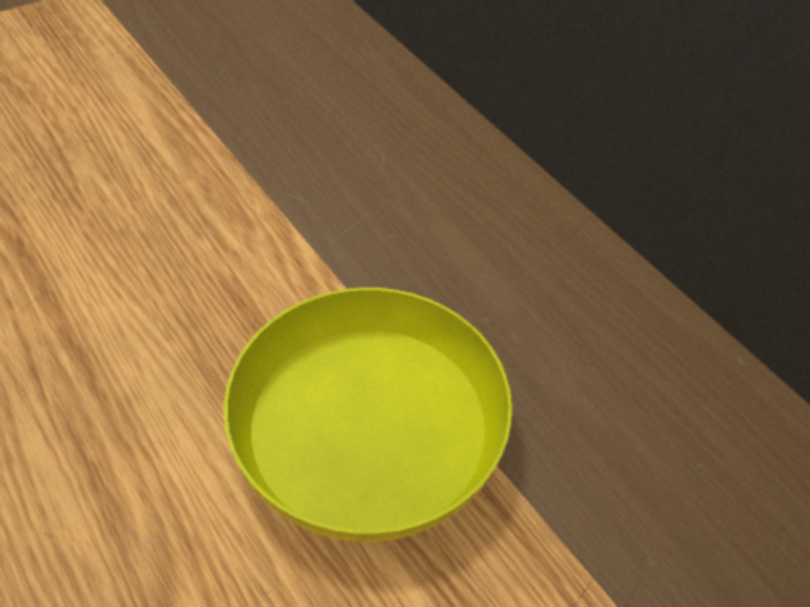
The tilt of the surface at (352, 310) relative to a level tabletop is 71°.
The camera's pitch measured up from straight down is 39°.
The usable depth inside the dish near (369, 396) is 1.9 cm.
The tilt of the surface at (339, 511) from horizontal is 0°.
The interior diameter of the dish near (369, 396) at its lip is 10.5 cm.
